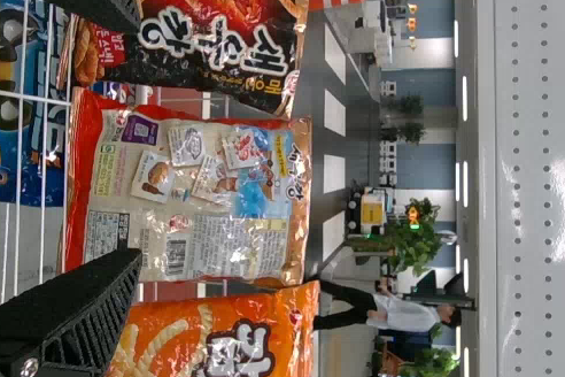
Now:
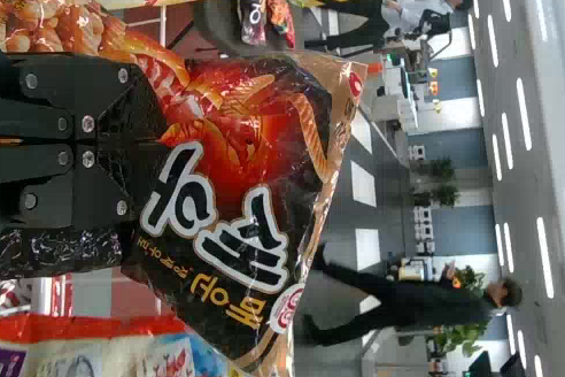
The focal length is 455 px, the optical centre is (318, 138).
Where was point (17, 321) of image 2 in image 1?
[150, 107]
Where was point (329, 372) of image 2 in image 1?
hidden
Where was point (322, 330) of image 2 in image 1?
hidden
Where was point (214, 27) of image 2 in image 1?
out of view
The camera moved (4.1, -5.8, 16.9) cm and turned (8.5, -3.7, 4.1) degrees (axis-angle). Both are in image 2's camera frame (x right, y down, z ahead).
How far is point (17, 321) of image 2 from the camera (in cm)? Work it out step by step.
Match in image 1: (150, 107)
Lens distortion: small
Corrected for the turn = (150, 107) rotated by (-8.5, 3.7, -4.1) degrees = (183, 185)
Disparity in x = 183 - 17 = 166 px
Pixels from centre = 183 - 318 = -135 px
Depth = (focal length * move right - pixels from centre * move ahead) / disparity = (455 * 4.1 - (-135) * 16.9) / 166 = (1865.5 - (-2281.5)) / 166 = 4147 / 166 = 25.0 cm
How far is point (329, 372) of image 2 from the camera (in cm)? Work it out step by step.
Match in image 1: hidden, so can't triangulate
Depth: about 397.2 cm
